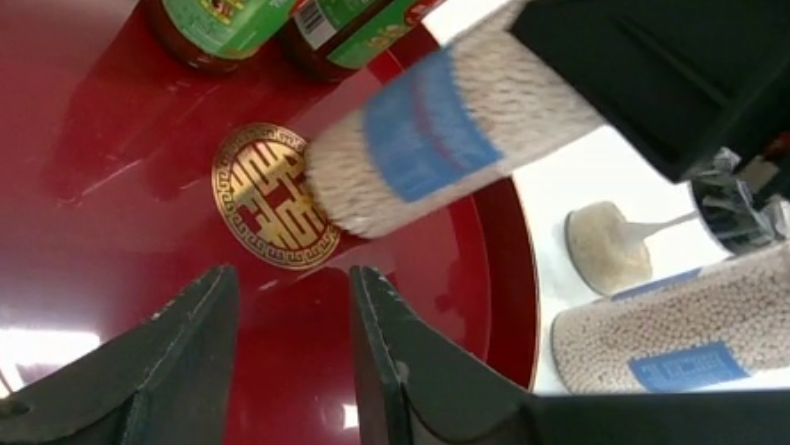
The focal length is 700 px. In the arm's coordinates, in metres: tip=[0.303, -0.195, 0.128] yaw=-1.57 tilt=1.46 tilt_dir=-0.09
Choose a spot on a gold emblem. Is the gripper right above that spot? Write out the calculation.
Gold emblem: at (267, 210)
Going straight down, the gripper lands at: (85, 396)
Error right in the picture ≈ 0.063 m
Error up in the picture ≈ 0.091 m
Picture right, in the arm's axes = (cos(yaw), sin(yaw)) = (cos(-1.57), sin(-1.57)) = (0.001, -1.000)
Picture up, in the arm's axes = (-sin(yaw), cos(yaw)) = (1.000, 0.001)
Move = error right × picture right + error up × picture up = 0.063 × (0.001, -1.000) + 0.091 × (1.000, 0.001) = (0.091, -0.063) m
New position = tip + move = (0.303, -0.195) + (0.091, -0.063) = (0.394, -0.258) m
Length of the move = √(0.091² + (-0.063)²) = 0.111 m
Lined up (within 0.02 m)? 0.111 ≥ 0.02, so no
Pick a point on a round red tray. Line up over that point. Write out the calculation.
Round red tray: at (86, 171)
Going straight down, the gripper lands at: (85, 396)
Error right in the picture ≈ -0.016 m
Error up in the picture ≈ 0.080 m
Picture right, in the arm's axes = (cos(yaw), sin(yaw)) = (cos(-1.57), sin(-1.57)) = (0.001, -1.000)
Picture up, in the arm's axes = (-sin(yaw), cos(yaw)) = (1.000, 0.001)
Move = error right × picture right + error up × picture up = -0.016 × (0.001, -1.000) + 0.080 × (1.000, 0.001) = (0.080, 0.016) m
New position = tip + move = (0.303, -0.195) + (0.080, 0.016) = (0.383, -0.179) m
Length of the move = √(0.080² + 0.016²) = 0.082 m
Lined up before moving (within 0.02 m)? 0.082 ≥ 0.02, so no
